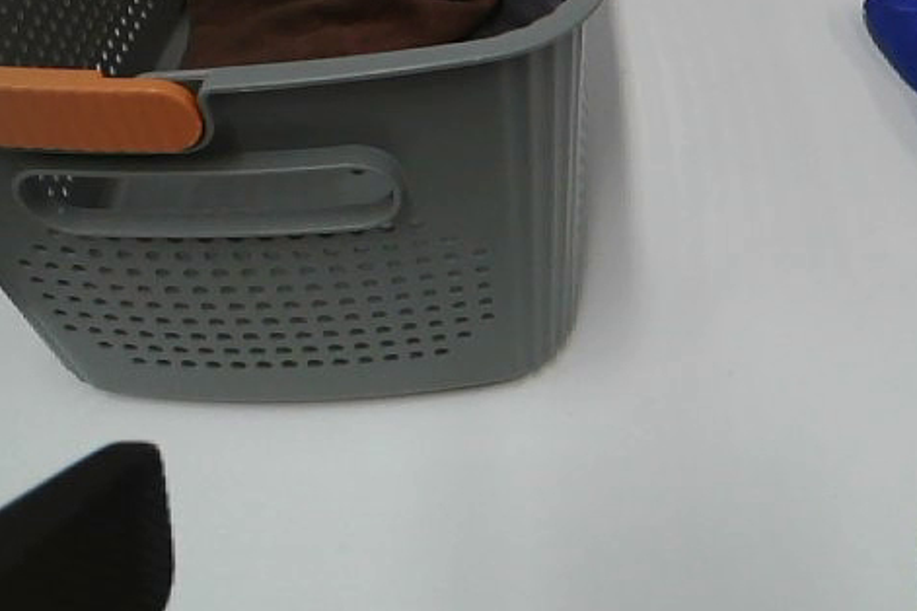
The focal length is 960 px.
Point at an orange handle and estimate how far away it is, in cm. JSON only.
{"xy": [61, 106], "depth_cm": 26.7}
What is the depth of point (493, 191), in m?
0.315
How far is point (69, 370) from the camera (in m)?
0.405
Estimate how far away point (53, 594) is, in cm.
9.5
